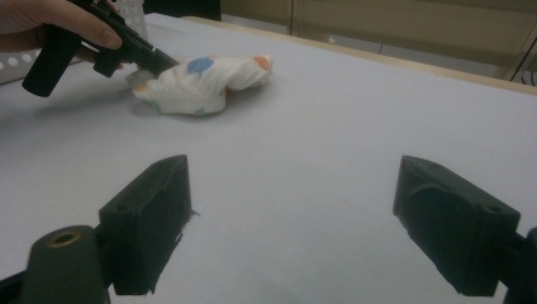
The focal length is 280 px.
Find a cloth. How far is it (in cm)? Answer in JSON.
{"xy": [186, 91], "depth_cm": 26.8}
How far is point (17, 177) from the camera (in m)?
0.207
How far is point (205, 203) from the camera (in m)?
0.192
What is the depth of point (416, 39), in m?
1.504
